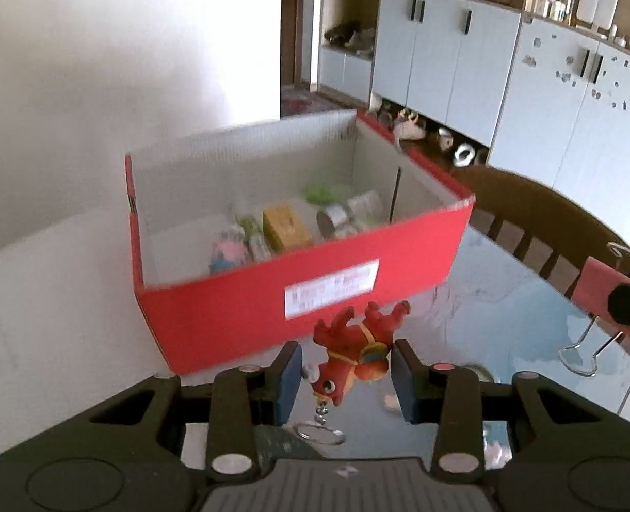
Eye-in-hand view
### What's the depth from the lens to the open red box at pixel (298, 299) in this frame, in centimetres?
Around 29.3 centimetres.

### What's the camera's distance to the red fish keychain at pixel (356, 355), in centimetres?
Around 14.5 centimetres.

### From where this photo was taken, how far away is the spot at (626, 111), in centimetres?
Around 120.0 centimetres.

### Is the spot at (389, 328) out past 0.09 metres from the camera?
Yep.

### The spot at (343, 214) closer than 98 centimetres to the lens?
Yep.

